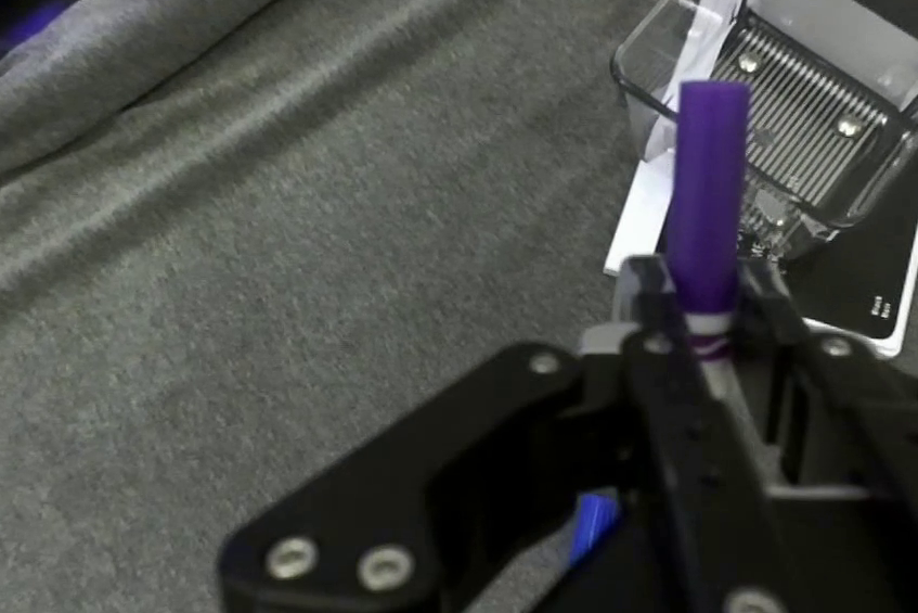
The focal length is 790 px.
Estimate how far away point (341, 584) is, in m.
0.08
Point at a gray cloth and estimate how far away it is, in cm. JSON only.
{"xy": [267, 190], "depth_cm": 37.4}
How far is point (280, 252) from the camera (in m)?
0.36
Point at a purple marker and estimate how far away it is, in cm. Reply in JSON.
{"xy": [710, 150], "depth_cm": 15.3}
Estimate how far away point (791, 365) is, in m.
0.13
